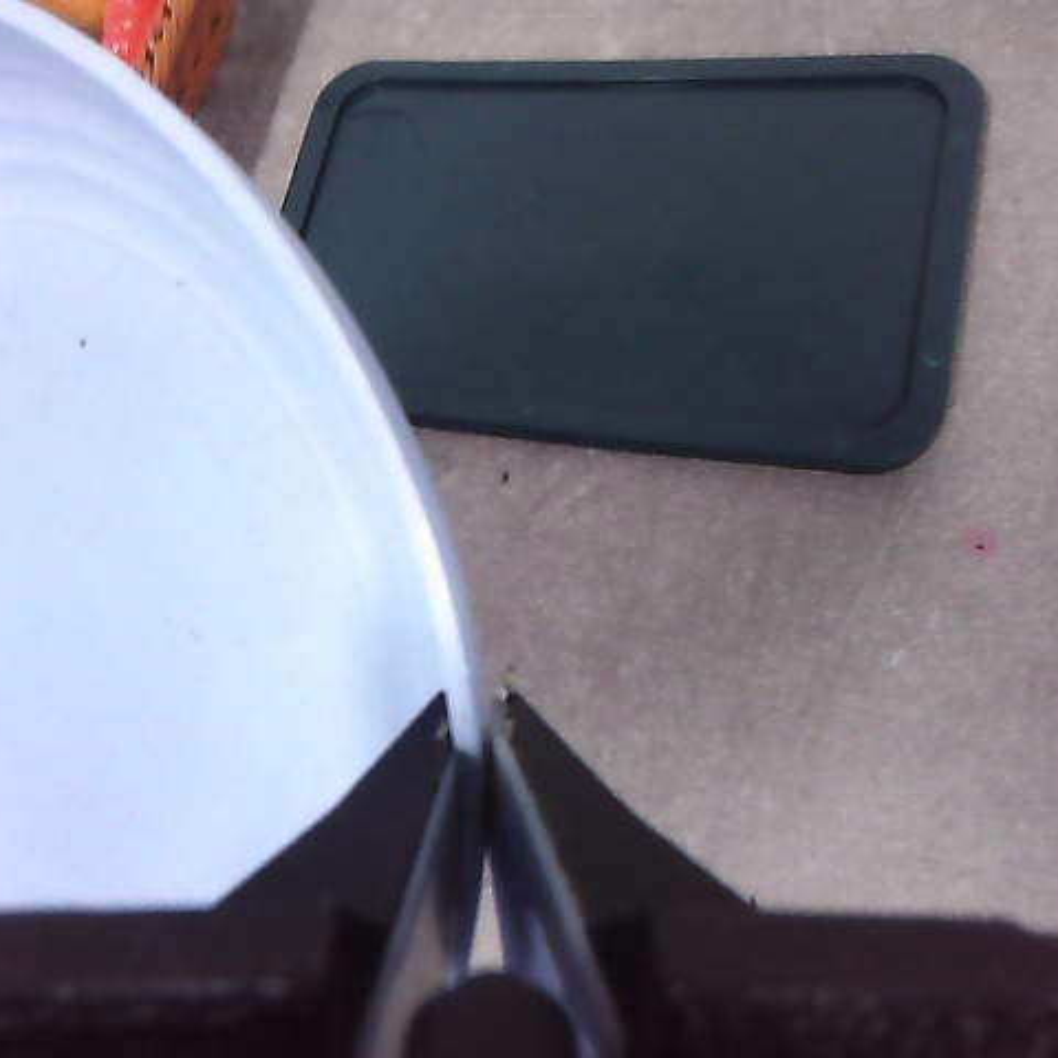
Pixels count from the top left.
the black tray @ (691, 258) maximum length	0.265 m
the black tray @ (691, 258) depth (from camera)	0.369 m
